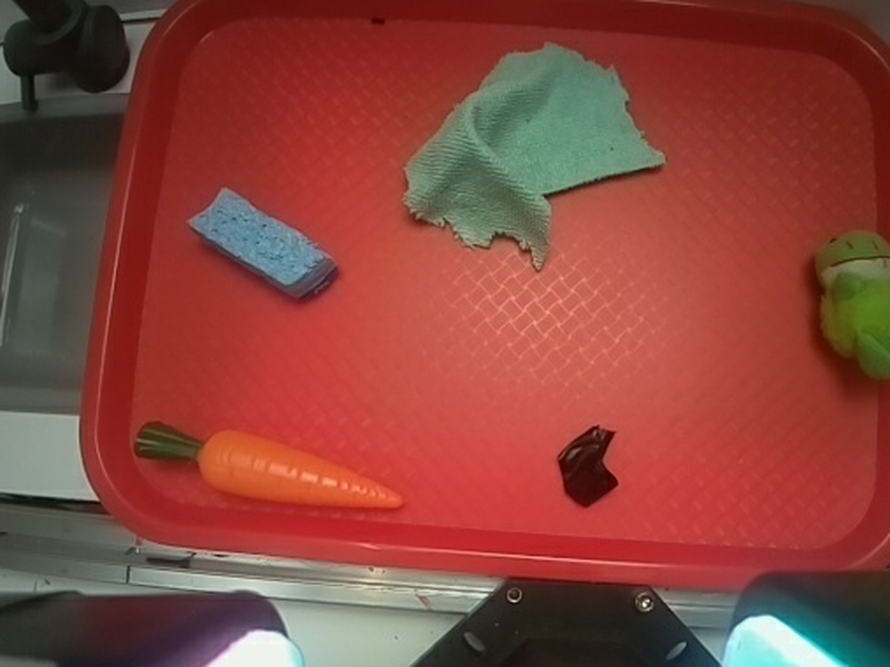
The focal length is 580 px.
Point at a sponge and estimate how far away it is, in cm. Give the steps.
Position in the image: (262, 243)
Opposite edges: (208, 208), (323, 282)
Span in the image = √((323 − 208)² + (282 − 208)²) = 137 px
True span ≈ 6.7 cm
Depth = focal length × true span / span in the image = 580 × 6.7 / 137 = 28.4 cm
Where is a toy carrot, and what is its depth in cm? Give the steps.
Position in the image: (285, 469)
Opposite edges: (136, 437), (401, 504)
Span in the image = √((401 − 136)² + (504 − 437)²) = 273 px
True span ≈ 13.6 cm
Depth = focal length × true span / span in the image = 580 × 13.6 / 273 = 28.9 cm
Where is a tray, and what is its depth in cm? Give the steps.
Position in the image: (490, 351)
Opposite edges: (105, 248), (816, 295)
Span in the image = √((816 − 105)² + (295 − 248)²) = 713 px
True span ≈ 35.7 cm
Depth = focal length × true span / span in the image = 580 × 35.7 / 713 = 29.0 cm
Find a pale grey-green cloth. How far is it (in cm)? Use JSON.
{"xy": [534, 146], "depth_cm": 28.8}
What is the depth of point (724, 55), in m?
0.296
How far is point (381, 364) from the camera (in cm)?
28.6
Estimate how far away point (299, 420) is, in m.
0.285
